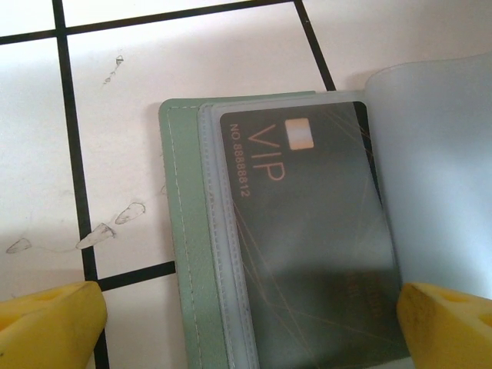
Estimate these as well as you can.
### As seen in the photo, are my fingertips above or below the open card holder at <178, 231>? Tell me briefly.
In the photo, the fingertips are below the open card holder at <178, 231>.

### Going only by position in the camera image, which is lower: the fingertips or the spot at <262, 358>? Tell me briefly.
In the camera image, the spot at <262, 358> appears lower than the fingertips.

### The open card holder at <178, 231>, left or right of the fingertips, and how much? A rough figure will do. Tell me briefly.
2 cm to the left, roughly.

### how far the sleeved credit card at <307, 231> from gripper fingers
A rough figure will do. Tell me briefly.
Something like 3 cm.

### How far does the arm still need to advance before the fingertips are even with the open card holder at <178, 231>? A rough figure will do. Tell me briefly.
Estimated 1 cm.

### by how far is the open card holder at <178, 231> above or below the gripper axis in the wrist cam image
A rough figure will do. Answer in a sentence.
Move 2 cm up.

